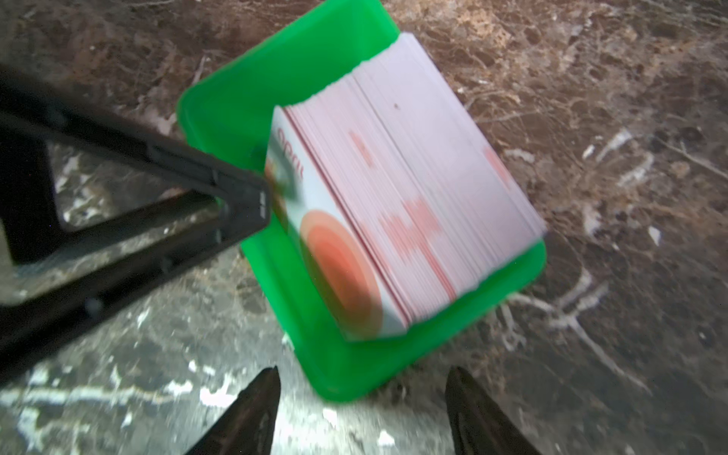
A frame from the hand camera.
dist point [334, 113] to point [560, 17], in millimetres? The straight-line distance between point [334, 113] and point [560, 17] is 156 millimetres.
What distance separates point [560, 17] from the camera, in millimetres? From the look of it, point [560, 17] is 147 millimetres from the camera.
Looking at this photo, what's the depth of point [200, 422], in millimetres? The camera is separated from point [200, 422] by 128 millimetres.
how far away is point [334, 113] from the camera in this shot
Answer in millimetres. Measured from the camera, point [334, 113] is 93 millimetres away.
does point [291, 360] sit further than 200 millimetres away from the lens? nope
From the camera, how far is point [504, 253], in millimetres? The range from the camera to point [504, 253] is 87 millimetres.
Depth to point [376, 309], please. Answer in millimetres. The distance between the lens and point [376, 309] is 90 millimetres.
